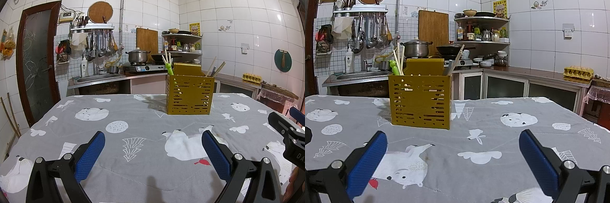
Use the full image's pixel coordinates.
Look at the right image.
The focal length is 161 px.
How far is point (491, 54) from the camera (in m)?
2.21
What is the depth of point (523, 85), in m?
1.36
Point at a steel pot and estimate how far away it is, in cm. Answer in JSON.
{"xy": [416, 48], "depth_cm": 144.3}
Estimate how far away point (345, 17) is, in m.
1.19
